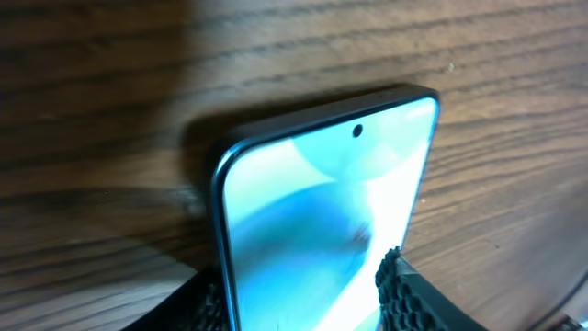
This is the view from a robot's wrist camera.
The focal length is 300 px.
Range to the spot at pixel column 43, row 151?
6.0 centimetres
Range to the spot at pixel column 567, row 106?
14.3 centimetres
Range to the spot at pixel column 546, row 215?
20.2 centimetres
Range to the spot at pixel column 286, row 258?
8.5 centimetres
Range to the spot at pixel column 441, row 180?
12.7 centimetres
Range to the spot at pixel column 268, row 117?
7.8 centimetres
